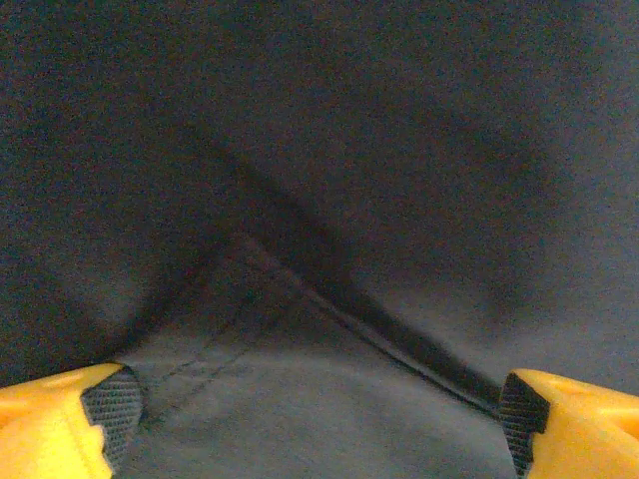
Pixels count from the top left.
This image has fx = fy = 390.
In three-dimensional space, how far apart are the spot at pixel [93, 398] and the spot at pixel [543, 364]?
Roughly 11.6 cm in a straight line.
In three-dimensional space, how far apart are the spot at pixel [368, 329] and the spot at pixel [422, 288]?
Roughly 1.7 cm in a straight line.
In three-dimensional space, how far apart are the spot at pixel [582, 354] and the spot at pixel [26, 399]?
Roughly 13.8 cm in a straight line.
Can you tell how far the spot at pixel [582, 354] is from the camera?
I'd say 11.3 cm.
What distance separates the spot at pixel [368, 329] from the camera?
9.9 cm or so.
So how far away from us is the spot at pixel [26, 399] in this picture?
Maybe 7.2 cm.
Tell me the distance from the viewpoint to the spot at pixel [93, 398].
7.9 cm, roughly.
